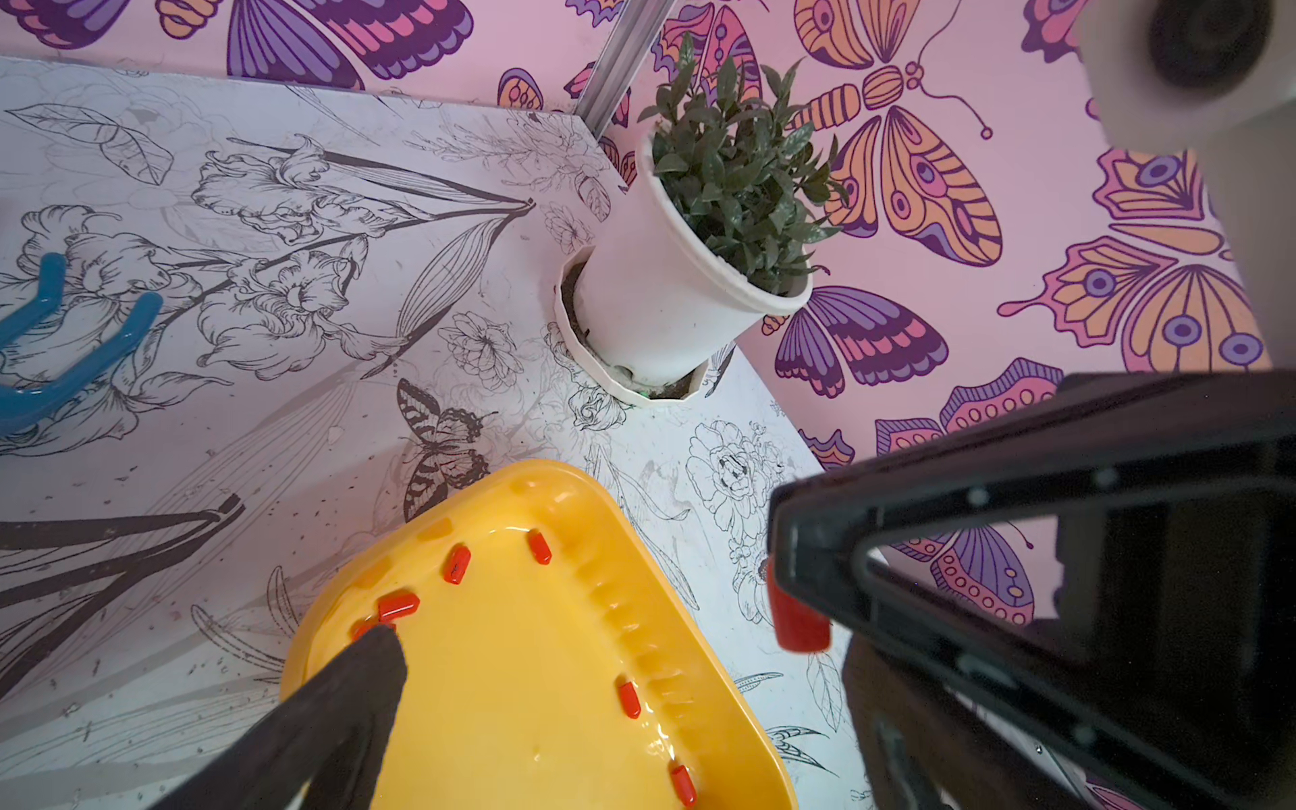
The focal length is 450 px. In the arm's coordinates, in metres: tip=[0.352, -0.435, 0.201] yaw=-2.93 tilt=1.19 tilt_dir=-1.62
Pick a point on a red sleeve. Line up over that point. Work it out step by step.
Red sleeve: at (798, 620)
Where the gripper would land: (419, 716)
Offset right in the picture ≈ 0.022 m
Offset up in the picture ≈ 0.003 m
Picture right, in the arm's axes = (cos(yaw), sin(yaw)) = (cos(-2.93), sin(-2.93)) = (-0.978, -0.210)
Picture up, in the arm's axes = (-sin(yaw), cos(yaw)) = (0.210, -0.978)
Move = offset right · picture right + offset up · picture up = 0.022 · (-0.978, -0.210) + 0.003 · (0.210, -0.978) = (-0.021, -0.008) m
Target = tip + move = (0.352, -0.435) + (-0.021, -0.008) = (0.331, -0.443) m
Length of the move = √((-0.021)² + (-0.008)²) = 0.022 m
Lined up before moving (within 0.02 m)? 0.022 ≥ 0.02, so no
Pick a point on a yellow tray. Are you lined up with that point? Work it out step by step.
Yellow tray: at (524, 688)
Where the gripper would land: (419, 716)
Offset right in the picture ≈ 0.053 m
Offset up in the picture ≈ 0.014 m
Picture right, in the arm's axes = (cos(yaw), sin(yaw)) = (cos(-2.93), sin(-2.93)) = (-0.978, -0.210)
Picture up, in the arm's axes = (-sin(yaw), cos(yaw)) = (0.210, -0.978)
Move = offset right · picture right + offset up · picture up = 0.053 · (-0.978, -0.210) + 0.014 · (0.210, -0.978) = (-0.049, -0.025) m
Target = tip + move = (0.352, -0.435) + (-0.049, -0.025) = (0.303, -0.460) m
Length of the move = √((-0.049)² + (-0.025)²) = 0.055 m
Lined up (within 0.02 m)? 0.055 ≥ 0.02, so no
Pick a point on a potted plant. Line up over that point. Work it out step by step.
Potted plant: at (731, 167)
Where the gripper would land: (419, 716)
Offset right in the picture ≈ 0.084 m
Offset up in the picture ≈ 0.273 m
Picture right, in the arm's axes = (cos(yaw), sin(yaw)) = (cos(-2.93), sin(-2.93)) = (-0.978, -0.210)
Picture up, in the arm's axes = (-sin(yaw), cos(yaw)) = (0.210, -0.978)
Move = offset right · picture right + offset up · picture up = 0.084 · (-0.978, -0.210) + 0.273 · (0.210, -0.978) = (-0.025, -0.285) m
Target = tip + move = (0.352, -0.435) + (-0.025, -0.285) = (0.327, -0.720) m
Length of the move = √((-0.025)² + (-0.285)²) = 0.286 m
Lined up before moving (within 0.02 m)? 0.286 ≥ 0.02, so no
